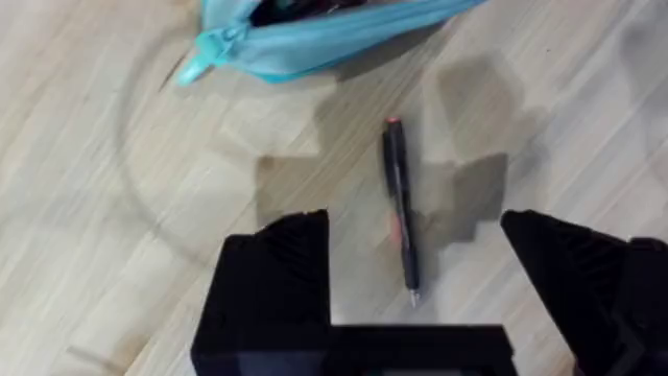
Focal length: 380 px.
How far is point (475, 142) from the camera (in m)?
0.28
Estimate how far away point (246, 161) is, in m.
0.27
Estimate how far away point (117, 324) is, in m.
0.28
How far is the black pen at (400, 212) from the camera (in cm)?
28.5
